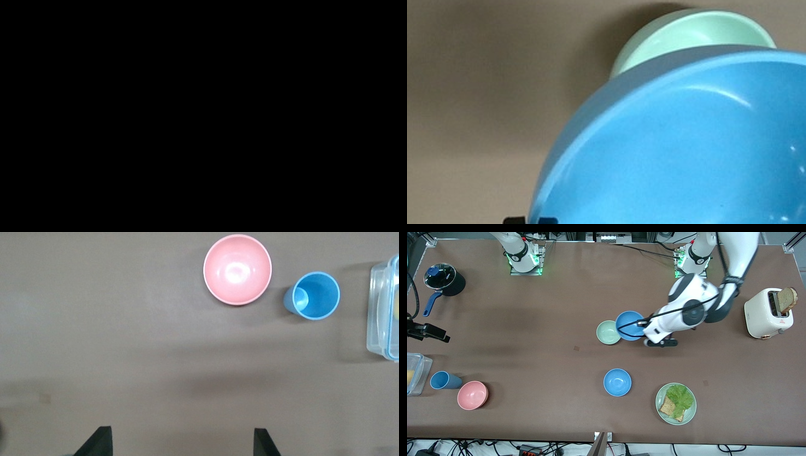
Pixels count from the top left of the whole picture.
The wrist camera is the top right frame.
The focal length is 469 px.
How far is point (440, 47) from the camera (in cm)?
35.2
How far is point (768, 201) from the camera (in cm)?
19.5
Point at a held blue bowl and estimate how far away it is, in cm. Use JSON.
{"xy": [737, 184], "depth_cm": 19.7}
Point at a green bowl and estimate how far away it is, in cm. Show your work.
Location: (689, 35)
Edges: (622, 48), (756, 23)
Apparent span = √((756 − 622)² + (48 − 23)²) = 136 px
True span ≈ 9.9 cm
Distance from the camera = focal length × true span / apparent span = 469 × 9.9 / 136 = 34.1 cm
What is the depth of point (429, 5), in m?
0.34
